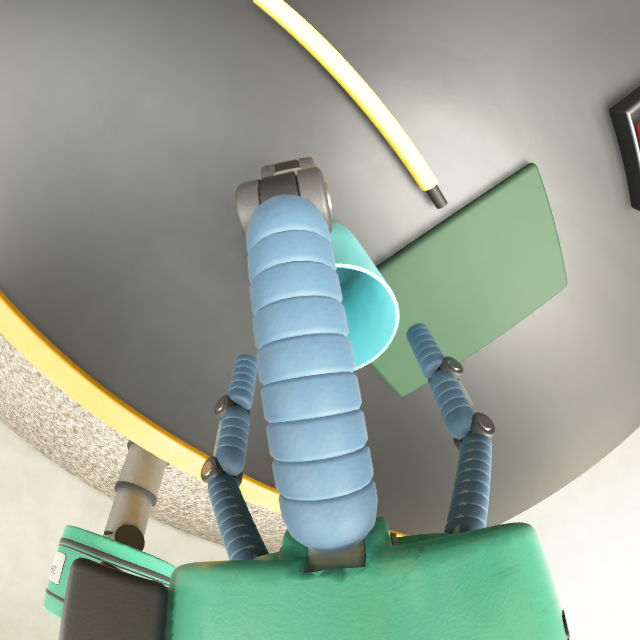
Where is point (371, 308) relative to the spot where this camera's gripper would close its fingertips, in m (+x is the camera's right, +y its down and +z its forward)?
(0.030, 0.000, 0.008)

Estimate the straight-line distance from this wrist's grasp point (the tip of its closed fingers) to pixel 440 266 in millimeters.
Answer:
109

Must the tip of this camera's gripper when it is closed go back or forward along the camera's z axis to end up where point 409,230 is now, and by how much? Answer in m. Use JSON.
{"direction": "forward", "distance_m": 0.039}

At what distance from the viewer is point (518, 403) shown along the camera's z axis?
0.344 m

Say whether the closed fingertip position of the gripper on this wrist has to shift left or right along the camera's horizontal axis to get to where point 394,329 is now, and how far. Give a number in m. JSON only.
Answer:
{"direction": "right", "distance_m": 0.037}

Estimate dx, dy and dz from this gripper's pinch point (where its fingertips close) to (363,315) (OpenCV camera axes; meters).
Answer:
(0.026, 0.004, 0.014)

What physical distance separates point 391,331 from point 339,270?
81 mm

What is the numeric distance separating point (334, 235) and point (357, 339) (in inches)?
2.48

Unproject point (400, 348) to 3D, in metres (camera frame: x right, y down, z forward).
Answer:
(0.072, 0.025, 0.262)

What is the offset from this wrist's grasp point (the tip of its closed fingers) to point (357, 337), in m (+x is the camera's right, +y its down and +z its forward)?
(0.021, 0.018, 0.005)

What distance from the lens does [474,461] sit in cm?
10.7

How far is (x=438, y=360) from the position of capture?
16.1cm

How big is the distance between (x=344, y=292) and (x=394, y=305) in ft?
0.268

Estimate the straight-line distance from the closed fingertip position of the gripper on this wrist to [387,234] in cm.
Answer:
8.5

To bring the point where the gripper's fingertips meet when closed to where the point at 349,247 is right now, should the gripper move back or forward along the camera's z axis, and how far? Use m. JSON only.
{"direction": "back", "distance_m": 0.021}

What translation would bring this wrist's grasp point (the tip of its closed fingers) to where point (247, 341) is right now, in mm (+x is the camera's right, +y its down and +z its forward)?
(-65, 26, 85)

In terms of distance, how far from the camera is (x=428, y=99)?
0.162 m

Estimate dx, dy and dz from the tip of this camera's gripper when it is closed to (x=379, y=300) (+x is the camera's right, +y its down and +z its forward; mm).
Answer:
(33, -4, -2)

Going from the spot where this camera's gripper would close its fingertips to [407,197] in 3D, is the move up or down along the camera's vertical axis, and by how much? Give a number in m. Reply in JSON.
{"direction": "up", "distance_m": 0.082}

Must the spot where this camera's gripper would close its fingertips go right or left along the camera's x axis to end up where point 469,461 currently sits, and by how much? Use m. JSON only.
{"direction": "right", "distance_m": 0.062}
